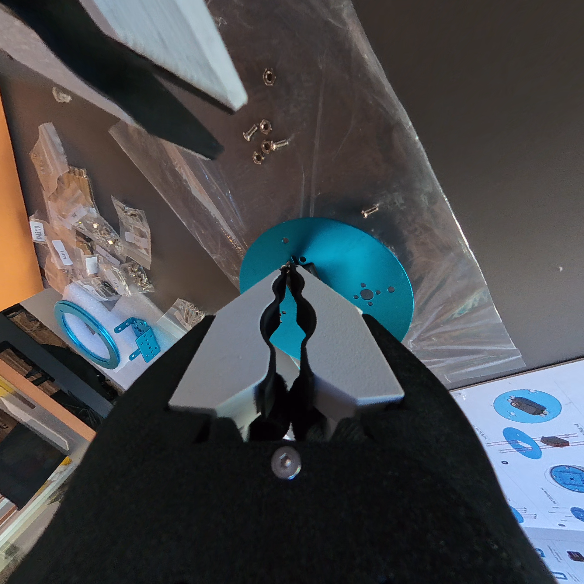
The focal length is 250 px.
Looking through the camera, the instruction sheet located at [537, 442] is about 8.1 in away.
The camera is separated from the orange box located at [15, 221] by 10.9 in.
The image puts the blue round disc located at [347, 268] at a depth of 5.8 in.
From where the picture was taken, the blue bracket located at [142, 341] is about 12.0 in away.
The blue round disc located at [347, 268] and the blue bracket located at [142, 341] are 11.0 in apart.
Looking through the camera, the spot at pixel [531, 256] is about 5.5 in away.
